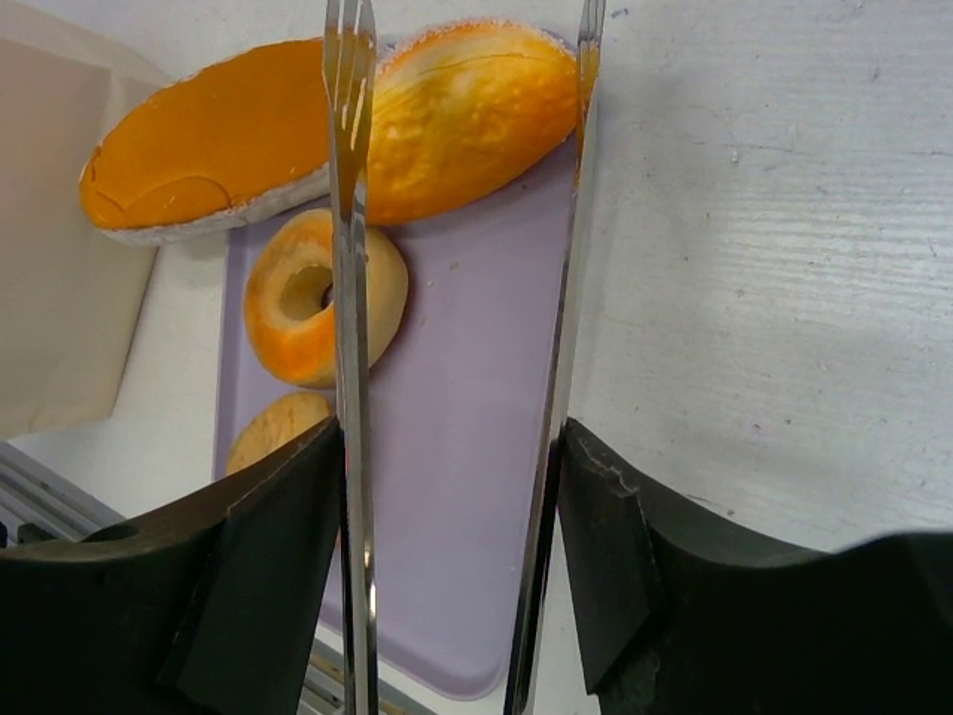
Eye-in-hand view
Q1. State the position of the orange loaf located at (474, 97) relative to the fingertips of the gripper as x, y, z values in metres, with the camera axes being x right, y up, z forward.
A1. 0.005, 0.111, 0.055

